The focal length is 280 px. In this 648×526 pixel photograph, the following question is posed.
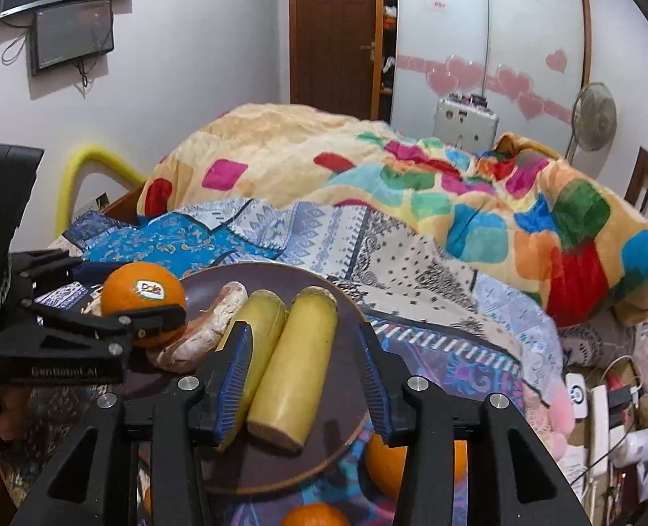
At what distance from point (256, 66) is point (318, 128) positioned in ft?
5.773

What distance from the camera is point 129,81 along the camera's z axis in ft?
2.993

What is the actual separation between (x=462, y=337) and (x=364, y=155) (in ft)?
1.857

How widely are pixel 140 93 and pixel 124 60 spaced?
22.3cm

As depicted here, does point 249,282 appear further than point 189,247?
No

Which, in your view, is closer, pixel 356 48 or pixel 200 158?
pixel 200 158

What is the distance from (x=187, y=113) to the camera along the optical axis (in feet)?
4.592

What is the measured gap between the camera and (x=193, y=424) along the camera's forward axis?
0.061 meters

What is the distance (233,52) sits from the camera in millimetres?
1559

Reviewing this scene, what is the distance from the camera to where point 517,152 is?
2.422 feet

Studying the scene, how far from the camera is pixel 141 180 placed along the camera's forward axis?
120.9cm

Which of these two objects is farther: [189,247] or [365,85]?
[365,85]

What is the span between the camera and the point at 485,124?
4.059 feet

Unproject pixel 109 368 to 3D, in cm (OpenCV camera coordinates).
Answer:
(-9.8, 5.0, 9.5)

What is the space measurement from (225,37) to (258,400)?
219.4 cm

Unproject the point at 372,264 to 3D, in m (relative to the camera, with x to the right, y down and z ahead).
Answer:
(0.062, 0.002, 0.361)

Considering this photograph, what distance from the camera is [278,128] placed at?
686mm
